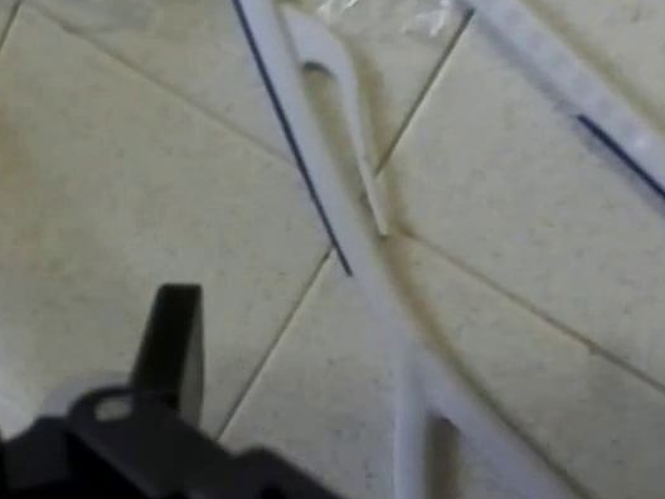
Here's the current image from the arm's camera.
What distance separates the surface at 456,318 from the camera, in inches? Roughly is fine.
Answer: 10
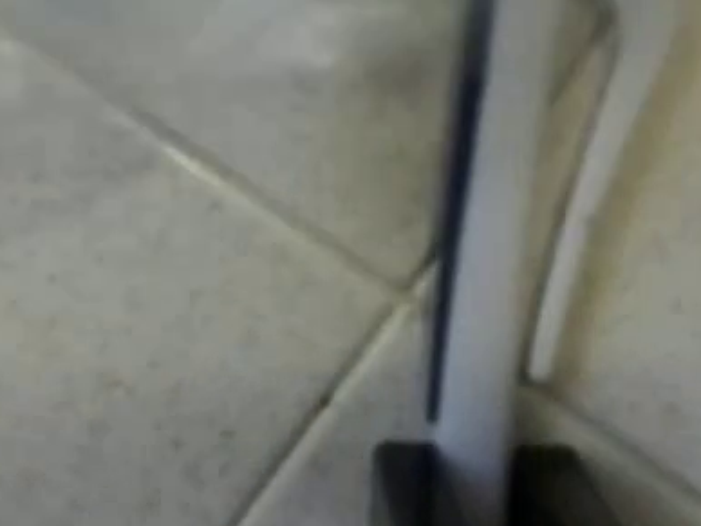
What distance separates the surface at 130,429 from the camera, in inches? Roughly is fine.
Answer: 7
